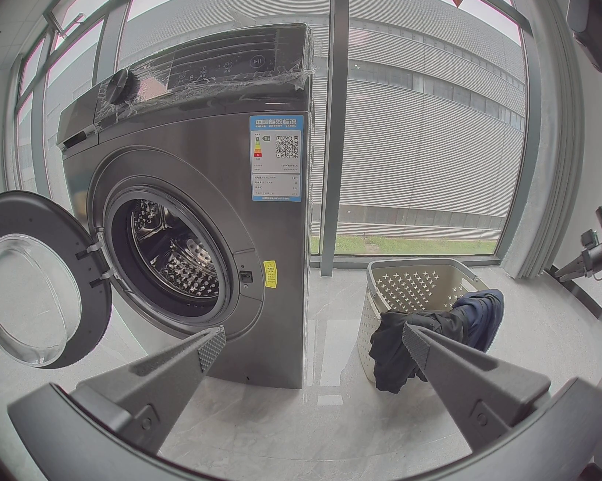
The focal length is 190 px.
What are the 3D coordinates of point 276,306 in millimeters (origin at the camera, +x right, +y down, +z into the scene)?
(-45, 121, 338)

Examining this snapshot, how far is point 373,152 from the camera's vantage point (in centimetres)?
91.1

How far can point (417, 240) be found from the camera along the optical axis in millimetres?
1142

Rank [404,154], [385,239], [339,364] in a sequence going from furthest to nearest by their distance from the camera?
[385,239] > [404,154] > [339,364]

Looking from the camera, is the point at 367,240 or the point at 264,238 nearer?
the point at 264,238

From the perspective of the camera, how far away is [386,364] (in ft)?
1.255

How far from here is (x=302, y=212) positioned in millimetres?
255

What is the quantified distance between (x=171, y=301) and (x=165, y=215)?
34.8cm

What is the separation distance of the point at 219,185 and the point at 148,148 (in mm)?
138

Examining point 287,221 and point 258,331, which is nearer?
point 287,221

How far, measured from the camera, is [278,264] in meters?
0.296

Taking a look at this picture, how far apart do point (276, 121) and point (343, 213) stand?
2.998 ft

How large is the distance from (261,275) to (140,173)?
0.883 ft

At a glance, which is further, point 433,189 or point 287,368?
point 433,189

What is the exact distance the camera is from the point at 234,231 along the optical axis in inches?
11.09

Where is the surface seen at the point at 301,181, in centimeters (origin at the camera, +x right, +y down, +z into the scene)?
(0.1, -7.5, 23.7)

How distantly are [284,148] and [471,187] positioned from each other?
4.497 ft

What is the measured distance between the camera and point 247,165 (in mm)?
230

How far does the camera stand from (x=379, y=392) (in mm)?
496

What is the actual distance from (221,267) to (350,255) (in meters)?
0.987

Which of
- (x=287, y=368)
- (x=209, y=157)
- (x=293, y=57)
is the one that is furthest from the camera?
(x=287, y=368)

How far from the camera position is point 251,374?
19.04 inches

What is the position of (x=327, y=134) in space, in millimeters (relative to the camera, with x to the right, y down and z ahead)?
(115, -468, 764)
